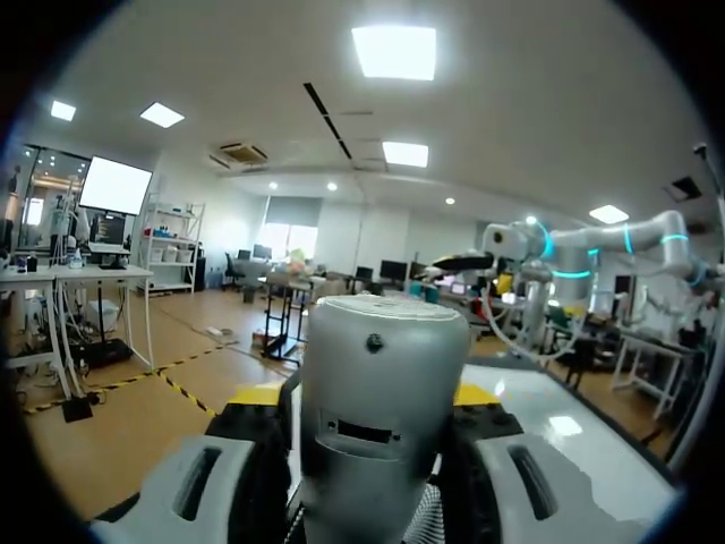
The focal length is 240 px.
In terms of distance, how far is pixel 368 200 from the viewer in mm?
5028

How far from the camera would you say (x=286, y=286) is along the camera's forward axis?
6.568 ft

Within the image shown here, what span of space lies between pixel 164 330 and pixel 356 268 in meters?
3.870

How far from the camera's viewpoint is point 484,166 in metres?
2.772

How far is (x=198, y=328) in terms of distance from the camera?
2.275 m

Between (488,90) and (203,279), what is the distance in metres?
5.479

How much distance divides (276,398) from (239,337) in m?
2.767

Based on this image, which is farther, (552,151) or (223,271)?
(223,271)

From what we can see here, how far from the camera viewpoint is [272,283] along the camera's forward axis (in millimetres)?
2029

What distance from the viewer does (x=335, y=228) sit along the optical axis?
16.673 feet

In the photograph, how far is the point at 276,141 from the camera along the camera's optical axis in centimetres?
291.3

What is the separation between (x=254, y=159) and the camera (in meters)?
3.514

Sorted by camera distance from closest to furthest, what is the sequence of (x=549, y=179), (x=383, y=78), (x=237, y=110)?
(x=383, y=78) < (x=237, y=110) < (x=549, y=179)

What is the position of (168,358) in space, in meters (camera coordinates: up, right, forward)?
(-0.655, -1.669, 1.408)

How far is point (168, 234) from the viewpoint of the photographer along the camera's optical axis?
9.772 ft

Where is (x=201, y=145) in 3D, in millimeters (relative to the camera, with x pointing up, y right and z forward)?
(2232, -2763, 2789)

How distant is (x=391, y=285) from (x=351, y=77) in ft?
12.635

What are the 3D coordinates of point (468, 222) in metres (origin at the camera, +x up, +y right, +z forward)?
(1.321, 2.299, 5.059)

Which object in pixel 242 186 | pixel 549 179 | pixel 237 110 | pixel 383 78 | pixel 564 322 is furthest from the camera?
pixel 242 186

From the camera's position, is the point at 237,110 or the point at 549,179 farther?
the point at 549,179

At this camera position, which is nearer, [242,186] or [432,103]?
[432,103]

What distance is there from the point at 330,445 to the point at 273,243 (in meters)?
5.507

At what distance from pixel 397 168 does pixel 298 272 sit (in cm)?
247.1
